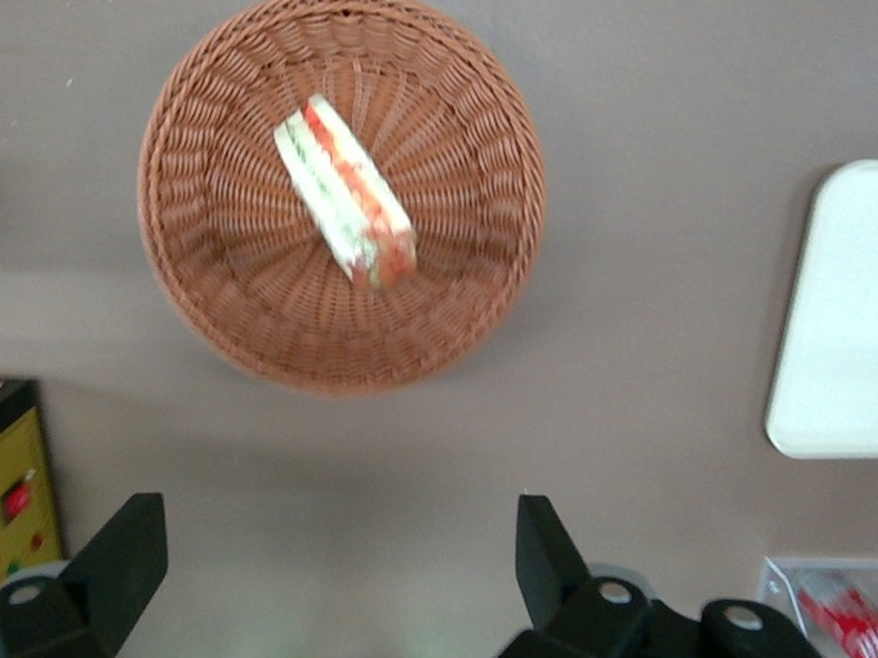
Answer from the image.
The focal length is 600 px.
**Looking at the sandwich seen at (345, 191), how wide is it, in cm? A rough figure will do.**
5 cm

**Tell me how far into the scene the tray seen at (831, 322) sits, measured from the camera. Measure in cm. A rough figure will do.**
52 cm

